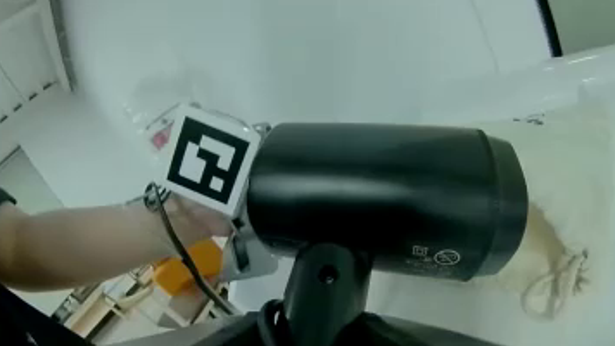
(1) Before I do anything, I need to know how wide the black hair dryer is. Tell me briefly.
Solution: 6.5cm or so.
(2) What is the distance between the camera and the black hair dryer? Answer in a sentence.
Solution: The depth is 10.3cm.
